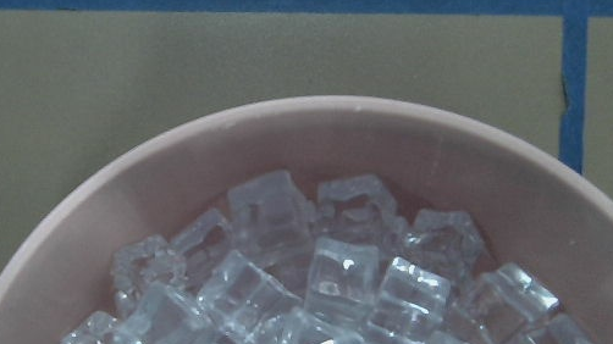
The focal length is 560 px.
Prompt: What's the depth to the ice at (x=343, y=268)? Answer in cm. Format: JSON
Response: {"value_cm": 18.2}

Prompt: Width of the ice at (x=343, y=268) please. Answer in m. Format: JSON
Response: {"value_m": 0.022}

